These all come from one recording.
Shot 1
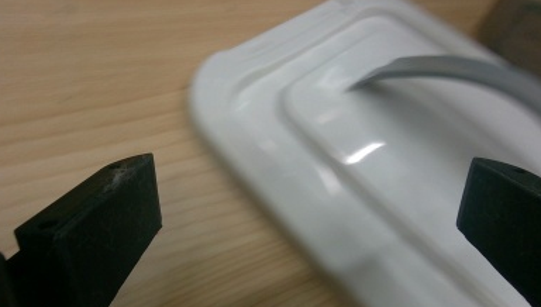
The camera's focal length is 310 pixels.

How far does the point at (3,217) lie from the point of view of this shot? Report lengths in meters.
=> 0.117 m
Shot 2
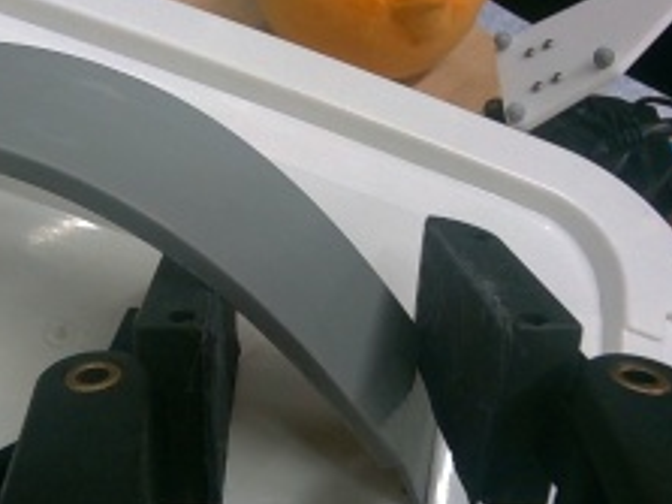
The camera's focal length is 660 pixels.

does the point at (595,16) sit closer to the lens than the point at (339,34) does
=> yes
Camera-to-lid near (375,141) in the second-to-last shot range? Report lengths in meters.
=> 0.144 m
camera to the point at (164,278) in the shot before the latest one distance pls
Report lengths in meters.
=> 0.112 m
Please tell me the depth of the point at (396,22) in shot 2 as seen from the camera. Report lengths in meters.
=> 0.369 m
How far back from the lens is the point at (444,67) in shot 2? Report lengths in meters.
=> 0.457 m
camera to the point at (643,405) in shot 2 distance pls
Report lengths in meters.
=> 0.067 m
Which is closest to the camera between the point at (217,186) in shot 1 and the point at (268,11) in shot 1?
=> the point at (217,186) in shot 1
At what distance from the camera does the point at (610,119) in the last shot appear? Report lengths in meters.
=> 0.255 m
